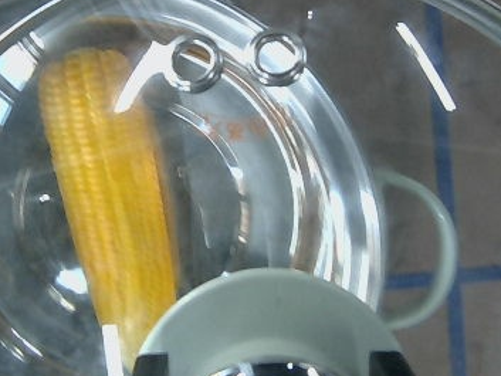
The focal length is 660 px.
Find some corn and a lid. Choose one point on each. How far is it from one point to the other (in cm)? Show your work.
Corn: pixel (107, 156), depth: about 26.5 cm
Lid: pixel (331, 114), depth: about 26.3 cm
Gap across the image: about 9.2 cm
Depth gap = 26.5 - 26.3 = 0.2 cm
Straight-line distance = sqrt(gap across the image^2 + depth gap^2) = sqrt(9.2^2 + 0.2^2) = 9.2 cm
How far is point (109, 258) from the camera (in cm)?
27.7
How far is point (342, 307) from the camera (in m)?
0.16
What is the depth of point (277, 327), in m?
0.15
